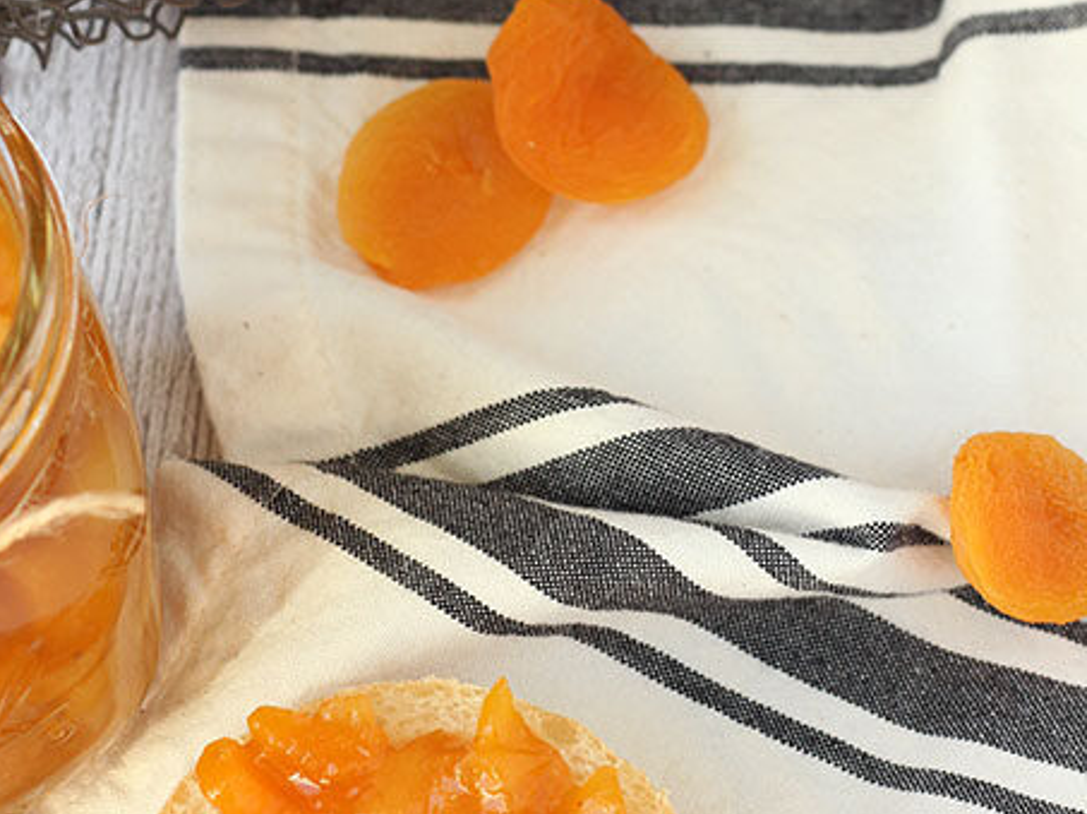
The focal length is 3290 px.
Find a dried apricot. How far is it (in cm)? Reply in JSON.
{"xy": [591, 102], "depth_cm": 54.9}
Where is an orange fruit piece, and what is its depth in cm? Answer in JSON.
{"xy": [435, 188], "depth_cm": 55.1}
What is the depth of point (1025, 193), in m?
0.56
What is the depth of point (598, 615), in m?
0.53
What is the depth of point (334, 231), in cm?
56.3
